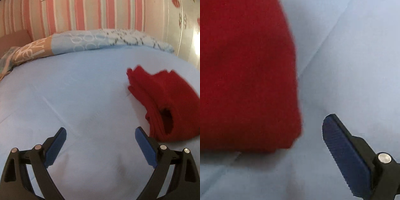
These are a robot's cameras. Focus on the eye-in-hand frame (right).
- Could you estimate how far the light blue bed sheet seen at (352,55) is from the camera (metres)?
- 0.287 m.
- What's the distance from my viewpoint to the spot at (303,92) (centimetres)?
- 22.5 cm.
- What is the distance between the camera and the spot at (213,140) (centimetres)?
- 12.4 cm.
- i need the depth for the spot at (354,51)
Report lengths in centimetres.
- 29.3 cm.
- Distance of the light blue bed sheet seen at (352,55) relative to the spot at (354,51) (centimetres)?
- 1.2 cm.
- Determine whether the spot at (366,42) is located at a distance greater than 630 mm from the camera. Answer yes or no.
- No.
